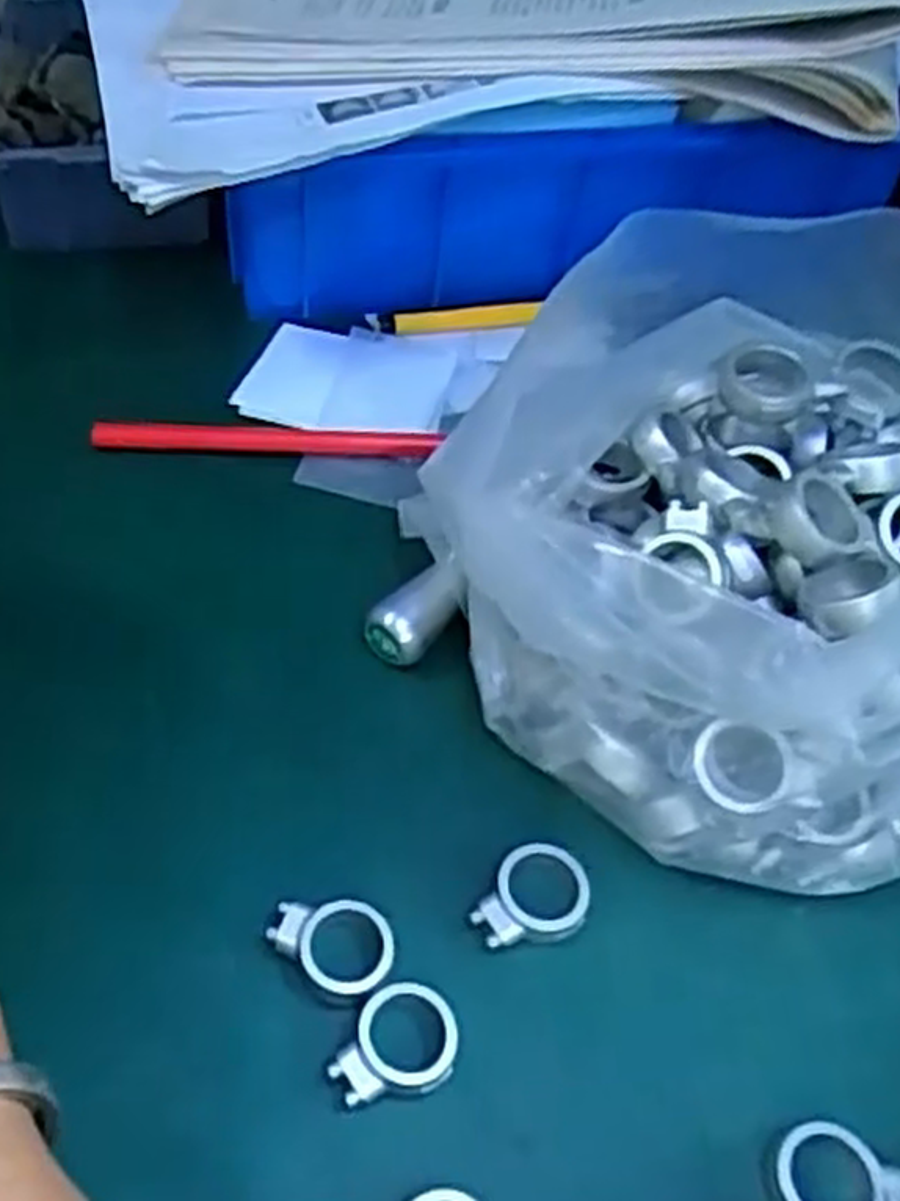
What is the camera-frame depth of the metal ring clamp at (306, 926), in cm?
32.0
